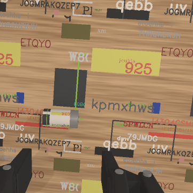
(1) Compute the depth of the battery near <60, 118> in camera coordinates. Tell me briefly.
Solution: Approximately 29.9 cm.
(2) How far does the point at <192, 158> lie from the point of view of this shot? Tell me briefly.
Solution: The depth is 34.5 cm.
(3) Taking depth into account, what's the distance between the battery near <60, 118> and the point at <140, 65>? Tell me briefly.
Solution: ~13.6 cm
